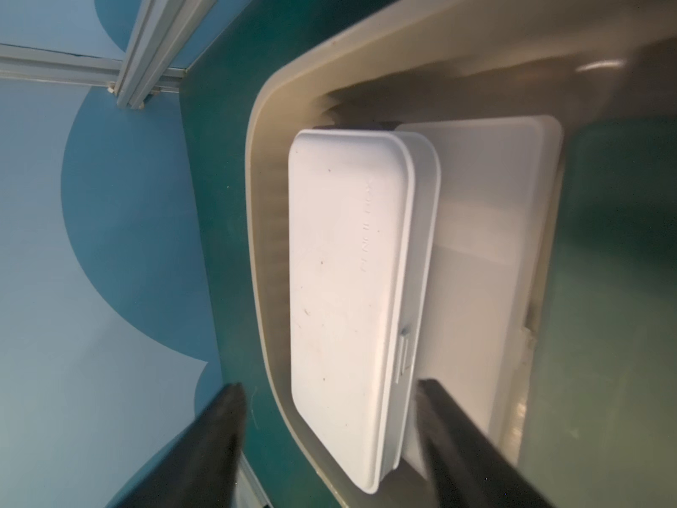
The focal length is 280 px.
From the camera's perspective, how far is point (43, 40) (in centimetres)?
36.9

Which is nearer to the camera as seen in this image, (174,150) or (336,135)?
(336,135)

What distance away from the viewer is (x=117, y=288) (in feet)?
1.606

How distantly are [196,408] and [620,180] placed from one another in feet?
2.394

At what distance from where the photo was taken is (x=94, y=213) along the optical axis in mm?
454

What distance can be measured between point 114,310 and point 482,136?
2.001 ft

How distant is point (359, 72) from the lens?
138mm

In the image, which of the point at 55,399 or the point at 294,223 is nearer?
the point at 294,223

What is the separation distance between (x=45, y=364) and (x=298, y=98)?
597mm

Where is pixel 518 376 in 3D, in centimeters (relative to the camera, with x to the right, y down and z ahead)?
(8.8, 5.6, 14.8)

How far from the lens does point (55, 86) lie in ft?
1.314

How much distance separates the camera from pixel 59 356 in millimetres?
453

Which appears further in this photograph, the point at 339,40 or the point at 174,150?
the point at 174,150

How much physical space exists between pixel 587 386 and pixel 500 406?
44 millimetres

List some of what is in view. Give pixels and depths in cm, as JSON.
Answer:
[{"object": "white pencil case", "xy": [347, 285], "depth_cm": 15.2}]

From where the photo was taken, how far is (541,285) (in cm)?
13.2

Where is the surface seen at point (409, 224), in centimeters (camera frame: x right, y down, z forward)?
(2.9, -1.2, 12.1)

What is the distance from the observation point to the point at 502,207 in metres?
0.138
